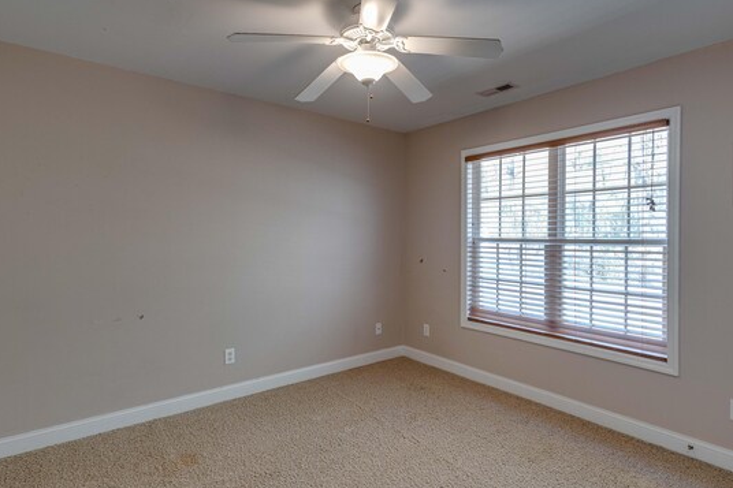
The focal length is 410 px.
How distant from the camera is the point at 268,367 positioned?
11.7 ft

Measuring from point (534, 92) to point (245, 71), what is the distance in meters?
2.13

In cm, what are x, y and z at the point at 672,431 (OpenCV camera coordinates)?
(189, 116, 249)

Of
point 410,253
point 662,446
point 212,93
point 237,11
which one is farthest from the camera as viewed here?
point 410,253

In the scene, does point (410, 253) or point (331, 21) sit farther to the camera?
point (410, 253)

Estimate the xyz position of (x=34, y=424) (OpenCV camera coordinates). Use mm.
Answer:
(-2029, 1108, 2644)

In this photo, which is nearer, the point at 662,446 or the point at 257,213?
the point at 662,446

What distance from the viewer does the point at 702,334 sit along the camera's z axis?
7.80ft

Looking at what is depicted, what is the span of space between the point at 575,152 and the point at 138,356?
3487mm

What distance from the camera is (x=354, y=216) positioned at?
13.5 feet

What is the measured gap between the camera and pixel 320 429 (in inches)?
112

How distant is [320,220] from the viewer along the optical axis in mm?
3876

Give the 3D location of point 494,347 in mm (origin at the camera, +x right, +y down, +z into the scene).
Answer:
(1117, 902, 3552)

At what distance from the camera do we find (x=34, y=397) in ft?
8.68

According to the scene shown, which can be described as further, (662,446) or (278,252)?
(278,252)

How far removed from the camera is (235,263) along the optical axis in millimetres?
3392

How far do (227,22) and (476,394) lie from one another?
124 inches

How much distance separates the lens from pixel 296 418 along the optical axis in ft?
9.85

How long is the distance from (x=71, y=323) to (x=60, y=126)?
126cm

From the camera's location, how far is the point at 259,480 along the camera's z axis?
2277 millimetres

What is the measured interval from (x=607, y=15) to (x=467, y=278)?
2338mm

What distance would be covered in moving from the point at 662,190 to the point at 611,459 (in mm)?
1679

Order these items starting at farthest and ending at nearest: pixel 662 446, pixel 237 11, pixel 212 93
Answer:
pixel 212 93 > pixel 662 446 > pixel 237 11
